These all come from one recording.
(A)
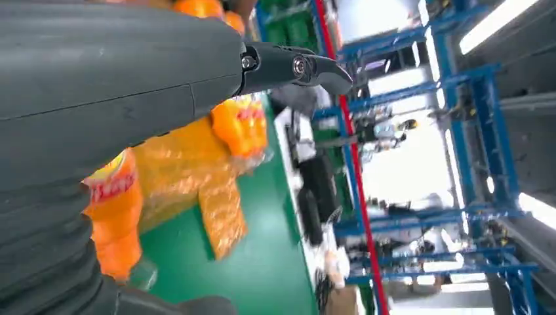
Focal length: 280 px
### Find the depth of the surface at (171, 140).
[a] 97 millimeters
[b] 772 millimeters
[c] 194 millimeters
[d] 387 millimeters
d

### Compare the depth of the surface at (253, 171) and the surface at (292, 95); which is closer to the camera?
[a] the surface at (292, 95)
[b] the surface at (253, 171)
b

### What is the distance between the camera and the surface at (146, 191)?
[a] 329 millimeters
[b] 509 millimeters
a

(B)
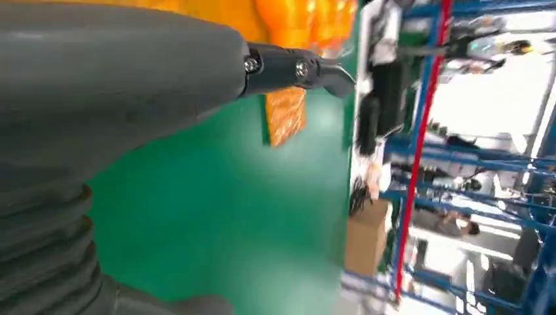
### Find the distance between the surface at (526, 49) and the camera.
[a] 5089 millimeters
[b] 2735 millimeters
b

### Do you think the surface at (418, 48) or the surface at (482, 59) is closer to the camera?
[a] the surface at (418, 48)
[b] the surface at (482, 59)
a

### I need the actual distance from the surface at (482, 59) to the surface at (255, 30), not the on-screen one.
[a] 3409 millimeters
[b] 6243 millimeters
a

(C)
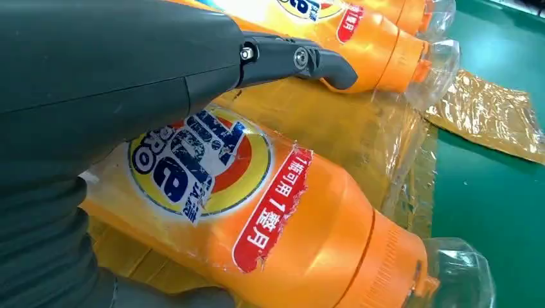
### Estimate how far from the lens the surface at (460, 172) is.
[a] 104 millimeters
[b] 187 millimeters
b

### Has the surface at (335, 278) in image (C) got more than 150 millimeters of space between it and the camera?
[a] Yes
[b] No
b

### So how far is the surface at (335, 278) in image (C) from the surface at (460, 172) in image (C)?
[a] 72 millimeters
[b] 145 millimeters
b

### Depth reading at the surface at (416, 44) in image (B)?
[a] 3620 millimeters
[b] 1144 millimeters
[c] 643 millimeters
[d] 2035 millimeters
d

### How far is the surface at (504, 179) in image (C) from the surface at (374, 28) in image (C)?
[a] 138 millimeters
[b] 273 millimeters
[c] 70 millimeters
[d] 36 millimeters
a

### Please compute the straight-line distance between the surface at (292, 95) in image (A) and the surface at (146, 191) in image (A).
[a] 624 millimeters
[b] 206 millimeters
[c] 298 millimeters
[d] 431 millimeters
a

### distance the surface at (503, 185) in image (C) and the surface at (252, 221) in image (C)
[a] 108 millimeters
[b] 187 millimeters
b

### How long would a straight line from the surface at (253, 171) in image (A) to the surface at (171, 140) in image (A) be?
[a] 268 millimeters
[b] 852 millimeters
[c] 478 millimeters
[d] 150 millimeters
a

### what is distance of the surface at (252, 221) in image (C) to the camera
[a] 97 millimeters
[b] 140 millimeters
a

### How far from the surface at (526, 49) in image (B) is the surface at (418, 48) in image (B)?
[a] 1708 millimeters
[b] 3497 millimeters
a

